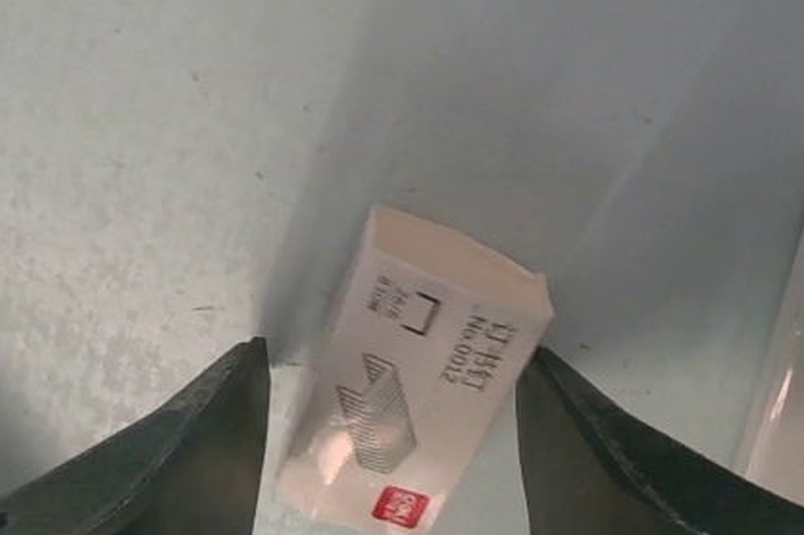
How long is the small white box near (441, 316) from one end to the other? No need to be exact. Use a full sentence.
At full length, the small white box near (441, 316) measures close to 2 inches.
i wonder if the small white box near (441, 316) is wider than 0.6 inches
(yes/no)
Yes
Say the depth of the small white box near (441, 316). No need to be exact. Use a full sentence.
Looking through the camera, the small white box near (441, 316) is about 5 inches away.
